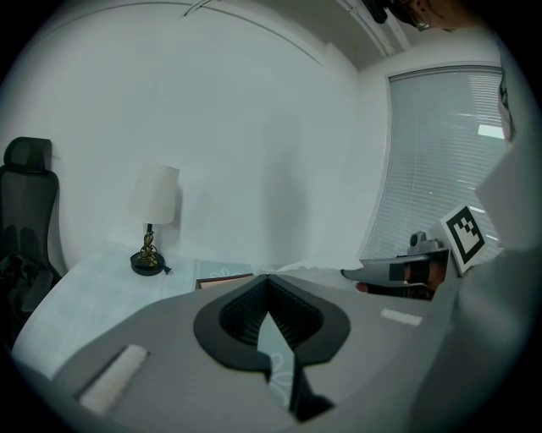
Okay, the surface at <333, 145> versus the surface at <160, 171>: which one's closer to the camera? the surface at <160, 171>
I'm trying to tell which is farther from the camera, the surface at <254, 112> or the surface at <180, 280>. the surface at <254, 112>
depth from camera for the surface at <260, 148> 54.6 centimeters
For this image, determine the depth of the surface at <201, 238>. 53.6 centimeters
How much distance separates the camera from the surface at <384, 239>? 52.4 centimeters
